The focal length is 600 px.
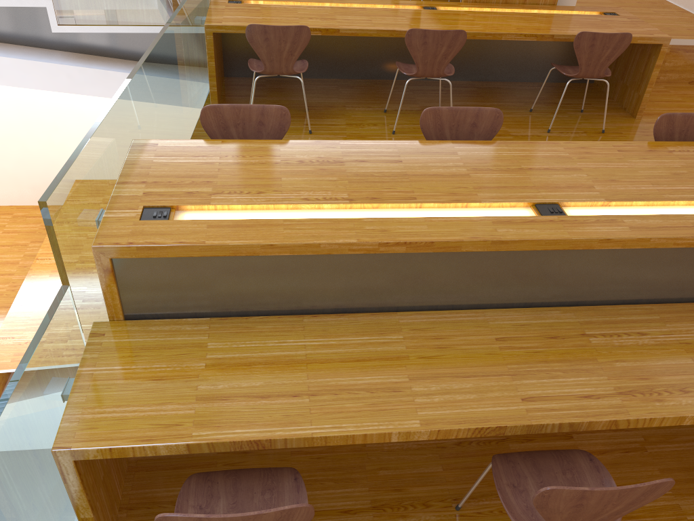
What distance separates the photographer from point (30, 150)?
346 inches

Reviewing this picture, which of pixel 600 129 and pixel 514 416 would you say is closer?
pixel 514 416

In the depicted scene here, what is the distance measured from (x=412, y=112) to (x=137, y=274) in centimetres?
290

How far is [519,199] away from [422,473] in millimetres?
1121

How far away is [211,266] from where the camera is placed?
1.99m

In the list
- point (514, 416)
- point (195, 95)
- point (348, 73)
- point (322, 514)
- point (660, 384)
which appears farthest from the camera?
point (348, 73)

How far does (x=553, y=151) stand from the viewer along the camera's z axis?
2615 millimetres

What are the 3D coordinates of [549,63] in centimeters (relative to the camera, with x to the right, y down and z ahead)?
(167, -162, 496)

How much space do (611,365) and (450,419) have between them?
64 cm

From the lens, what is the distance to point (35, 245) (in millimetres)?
8523

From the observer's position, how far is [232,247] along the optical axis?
1.94 metres

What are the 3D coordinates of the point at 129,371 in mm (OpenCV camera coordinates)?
(-684, 349, 1891)

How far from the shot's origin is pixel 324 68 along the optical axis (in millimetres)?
4776

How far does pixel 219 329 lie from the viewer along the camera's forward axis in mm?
2064

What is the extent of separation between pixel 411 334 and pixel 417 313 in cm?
12

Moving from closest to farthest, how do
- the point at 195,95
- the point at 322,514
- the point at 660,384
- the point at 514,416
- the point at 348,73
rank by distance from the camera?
the point at 514,416 → the point at 660,384 → the point at 322,514 → the point at 195,95 → the point at 348,73

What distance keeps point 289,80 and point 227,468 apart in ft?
10.8

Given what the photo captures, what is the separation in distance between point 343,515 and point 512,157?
62.2 inches

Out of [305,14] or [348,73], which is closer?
[305,14]

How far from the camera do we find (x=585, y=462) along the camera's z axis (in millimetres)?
1980

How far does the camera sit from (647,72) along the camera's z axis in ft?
14.4

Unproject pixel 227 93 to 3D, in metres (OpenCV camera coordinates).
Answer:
(-0.89, -1.23, 4.46)

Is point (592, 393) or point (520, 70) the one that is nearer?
point (592, 393)
